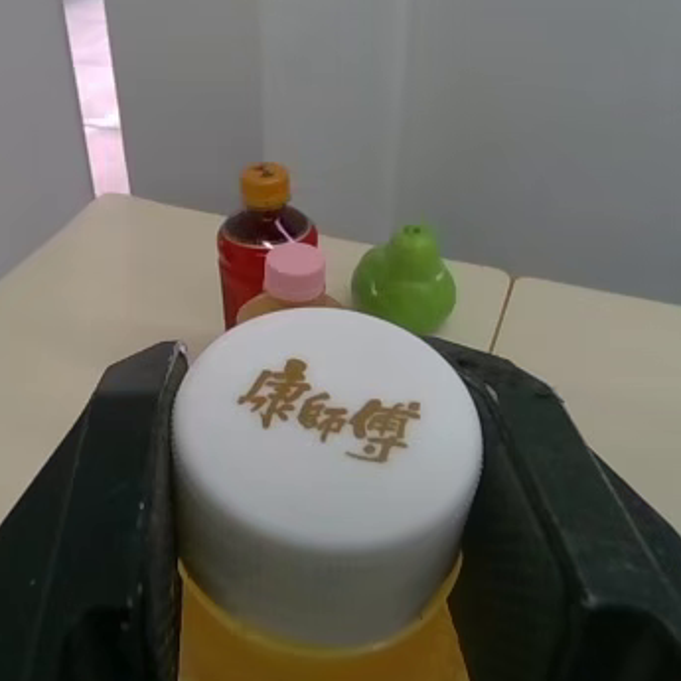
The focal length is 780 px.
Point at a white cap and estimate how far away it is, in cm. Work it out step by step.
Location: (330, 431)
Edges: (327, 308), (327, 644)
Apparent size = 644 - 308 = 336 px
Real size: about 3.4 cm
Depth = focal length * real size / apparent size = 780 * 3.4 / 336 = 7.9 cm
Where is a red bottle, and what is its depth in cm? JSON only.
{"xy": [267, 224], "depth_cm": 45.8}
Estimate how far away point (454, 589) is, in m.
0.079
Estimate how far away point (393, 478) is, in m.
0.069
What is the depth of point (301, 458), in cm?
7.1
